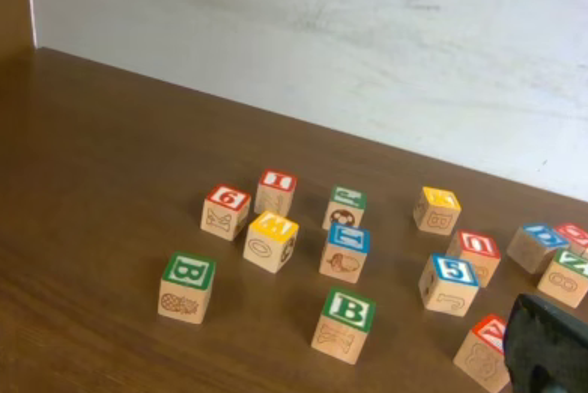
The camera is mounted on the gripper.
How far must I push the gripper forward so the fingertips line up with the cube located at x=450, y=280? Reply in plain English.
Still 21.1 cm.

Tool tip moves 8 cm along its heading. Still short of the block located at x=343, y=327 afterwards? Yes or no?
yes

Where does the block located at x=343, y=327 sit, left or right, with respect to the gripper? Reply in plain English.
That's right.

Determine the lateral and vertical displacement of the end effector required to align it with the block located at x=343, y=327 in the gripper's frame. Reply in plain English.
You'd move 6.8 cm to the right and 15.5 cm down.

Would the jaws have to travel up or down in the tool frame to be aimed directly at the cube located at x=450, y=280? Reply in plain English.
To aim directly at the cube located at x=450, y=280, the end effector must shift, in its own frame, down.

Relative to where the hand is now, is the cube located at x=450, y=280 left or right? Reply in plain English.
The answer is right.

